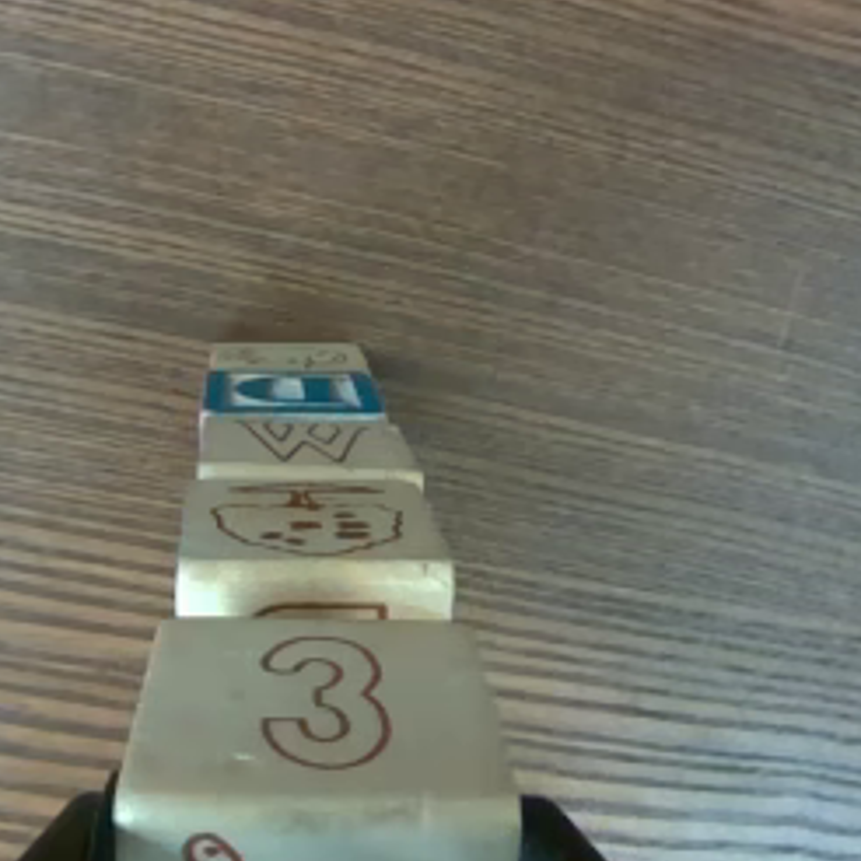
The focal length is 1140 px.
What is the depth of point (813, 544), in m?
0.26
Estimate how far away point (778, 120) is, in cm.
22.9
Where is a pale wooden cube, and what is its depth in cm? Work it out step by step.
Pixel: (316, 810)
Endpoints: (117, 843), (519, 843)
Apparent span = 519 - 117 = 402 px
Real span ≈ 3.0 cm
Depth = focal length * real span / apparent span = 1140 * 3.0 / 402 = 8.5 cm
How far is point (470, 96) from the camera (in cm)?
22.4
